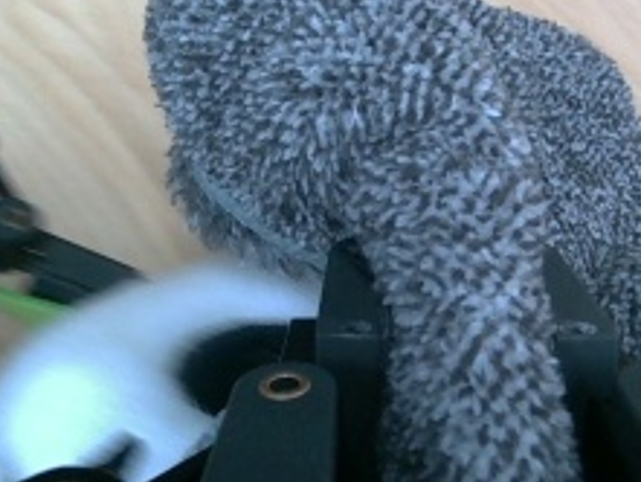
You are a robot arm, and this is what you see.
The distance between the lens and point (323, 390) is 72 mm.
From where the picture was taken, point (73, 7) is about 250 mm away.
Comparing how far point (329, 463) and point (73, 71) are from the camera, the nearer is point (329, 463).
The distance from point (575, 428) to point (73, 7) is 243 mm.
